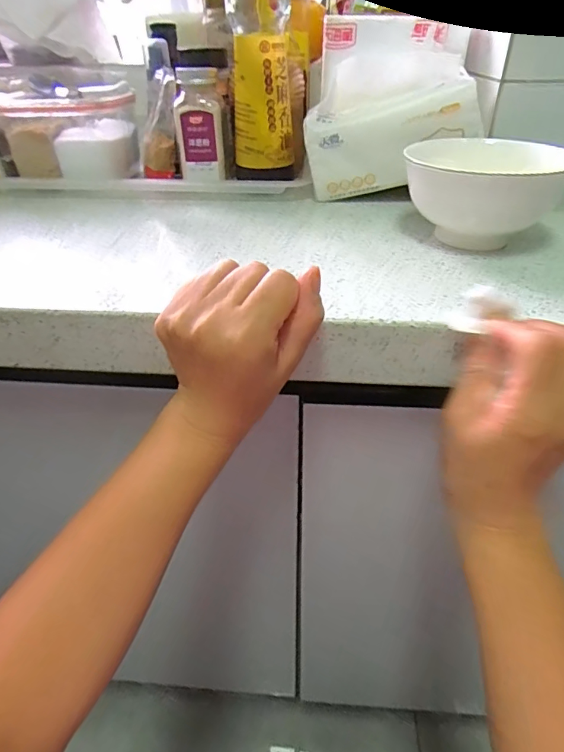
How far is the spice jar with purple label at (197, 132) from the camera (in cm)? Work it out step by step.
Edges: (198, 68), (202, 182)
Real span ≈ 12.1 cm
Span in pixels = √((202 - 198)² + (182 - 68)²) = 114 px
Focal length ≈ 460 px
Depth = focal length × real span / span in pixels = 460 × 12.1 / 114 = 48.8 cm
